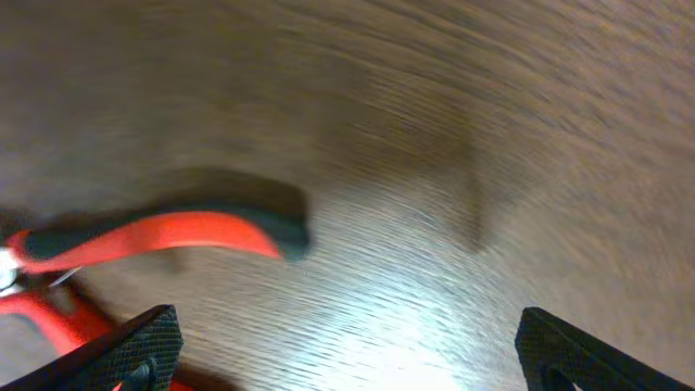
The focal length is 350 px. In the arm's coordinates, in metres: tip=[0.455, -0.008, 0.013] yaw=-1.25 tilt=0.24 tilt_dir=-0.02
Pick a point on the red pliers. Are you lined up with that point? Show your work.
Red pliers: pixel (232, 226)
Where the gripper would land: (338, 286)
Offset right in the picture ≈ -0.032 m
Offset up in the picture ≈ 0.022 m
Picture right, in the arm's axes = (cos(yaw), sin(yaw)) = (cos(-1.25), sin(-1.25)) = (0.315, -0.949)
Picture up, in the arm's axes = (-sin(yaw), cos(yaw)) = (0.949, 0.315)
Move = offset right × picture right + offset up × picture up = -0.032 × (0.315, -0.949) + 0.022 × (0.949, 0.315) = (0.011, 0.037) m
Goal = tip + move = (0.455, -0.008) + (0.011, 0.037) = (0.466, 0.029) m
Length of the move = √(0.011² + 0.037²) = 0.039 m
Lined up (within 0.02 m)? 0.039 ≥ 0.02, so no
